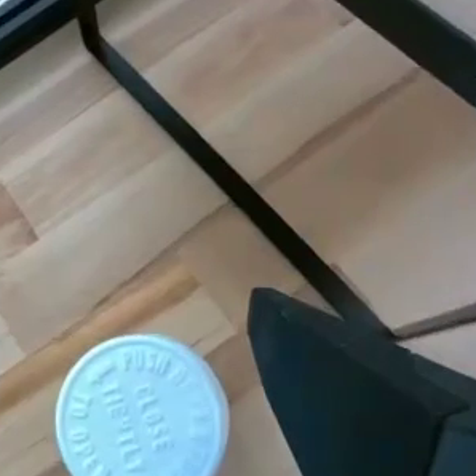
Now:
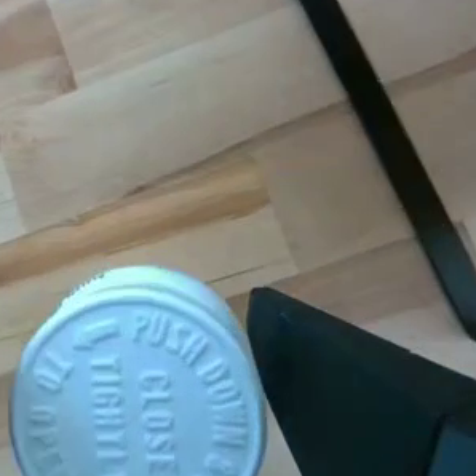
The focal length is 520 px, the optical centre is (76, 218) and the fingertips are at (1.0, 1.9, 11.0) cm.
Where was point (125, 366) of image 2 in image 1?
[124, 387]
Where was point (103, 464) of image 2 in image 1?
[126, 457]
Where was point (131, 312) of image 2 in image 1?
[119, 351]
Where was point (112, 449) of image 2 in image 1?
[129, 445]
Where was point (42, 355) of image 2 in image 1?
[71, 395]
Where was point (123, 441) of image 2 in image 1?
[135, 437]
